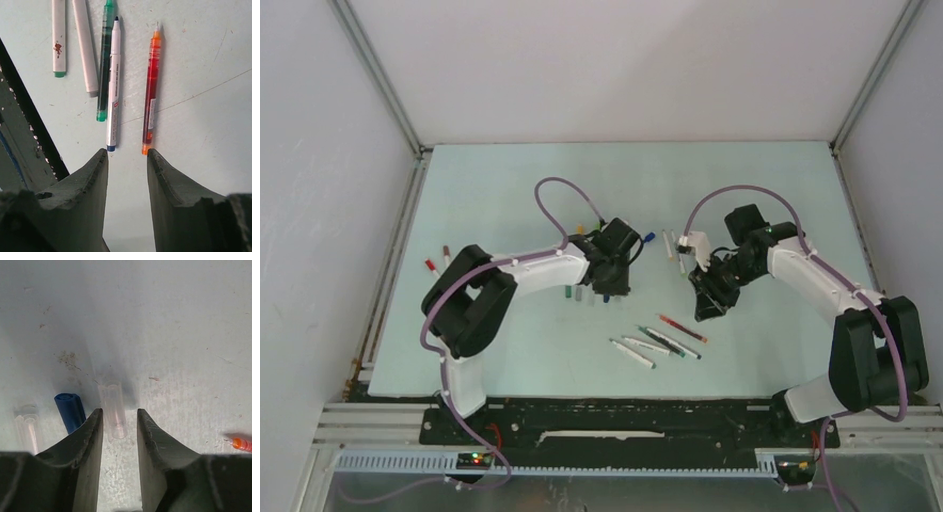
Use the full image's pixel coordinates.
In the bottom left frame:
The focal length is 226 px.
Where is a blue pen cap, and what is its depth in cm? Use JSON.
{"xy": [70, 411], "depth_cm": 14.0}
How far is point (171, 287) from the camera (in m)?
0.128
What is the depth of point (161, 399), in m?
0.159
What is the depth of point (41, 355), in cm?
13.0
